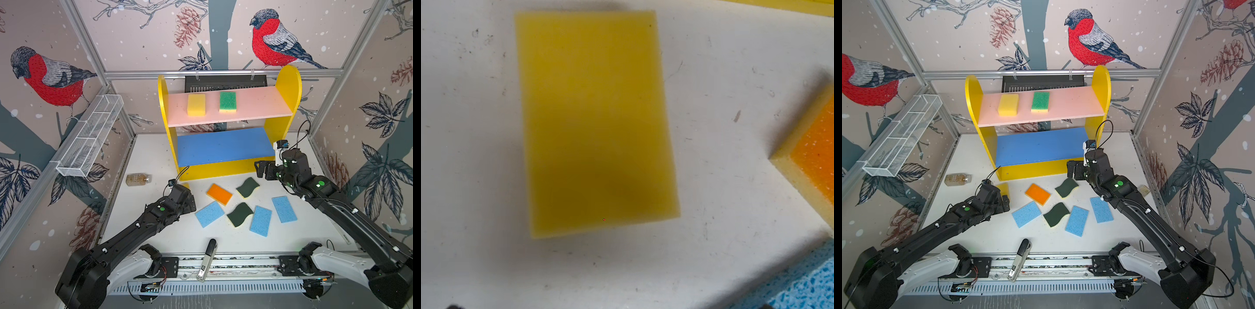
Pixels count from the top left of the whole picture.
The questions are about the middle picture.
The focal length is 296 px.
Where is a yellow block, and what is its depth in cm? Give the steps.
Location: (596, 122)
Edge pixels: (589, 11), (605, 227)
Size in pixels = √((605 − 589)² + (227 − 11)²) = 217 px
Actual size ≈ 9.6 cm
Distance = focal length × actual size ÷ size in pixels = 296 × 9.6 ÷ 217 = 13.1 cm
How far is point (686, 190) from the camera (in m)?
0.174
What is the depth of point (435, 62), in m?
0.156
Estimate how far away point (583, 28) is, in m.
0.141
